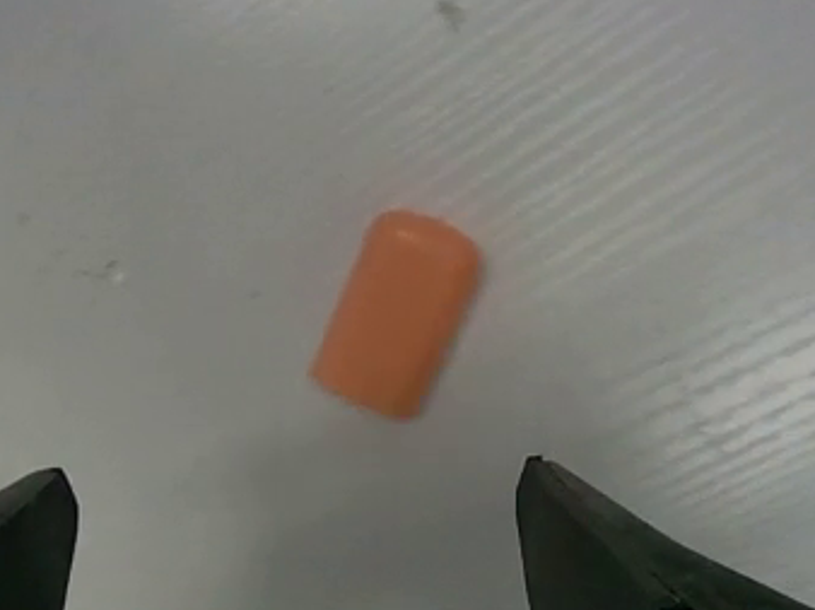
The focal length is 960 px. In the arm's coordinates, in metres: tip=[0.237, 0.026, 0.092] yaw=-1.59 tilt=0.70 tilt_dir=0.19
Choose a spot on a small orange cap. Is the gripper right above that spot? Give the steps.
Small orange cap: at (396, 312)
Spot straight below the gripper: (346, 407)
Error right in the picture ≈ 0.011 m
Error up in the picture ≈ 0.021 m
Picture right, in the arm's axes = (cos(yaw), sin(yaw)) = (cos(-1.59), sin(-1.59)) = (-0.019, -1.000)
Picture up, in the arm's axes = (-sin(yaw), cos(yaw)) = (1.000, -0.019)
Move = error right * picture right + error up * picture up = 0.011 * (-0.019, -1.000) + 0.021 * (1.000, -0.019) = (0.021, -0.011) m
Goal = tip + move = (0.237, 0.026) + (0.021, -0.011) = (0.258, 0.015) m
Length of the move = sqrt(0.021^2 + (-0.011)^2) = 0.024 m
Lined up (within 0.02 m)? 0.024 >= 0.02, so no
